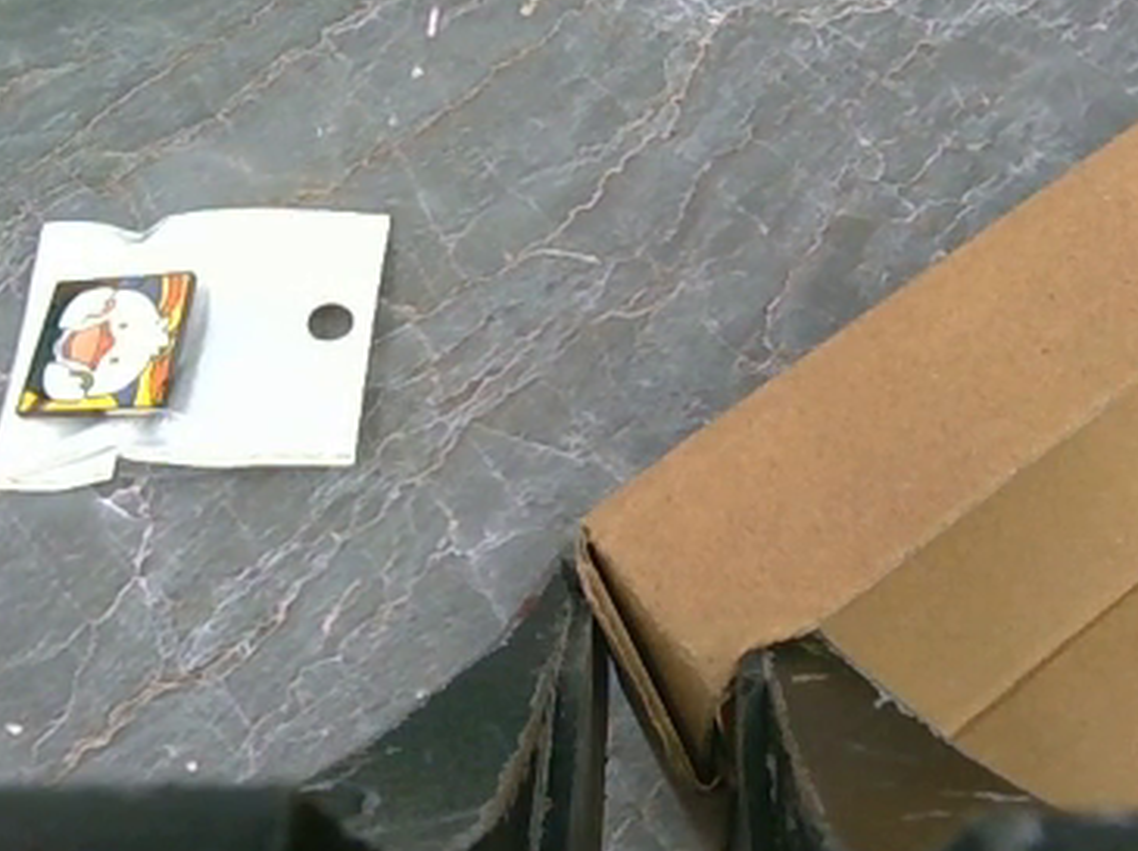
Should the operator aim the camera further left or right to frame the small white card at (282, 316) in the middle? Left
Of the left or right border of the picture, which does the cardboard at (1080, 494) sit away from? Left
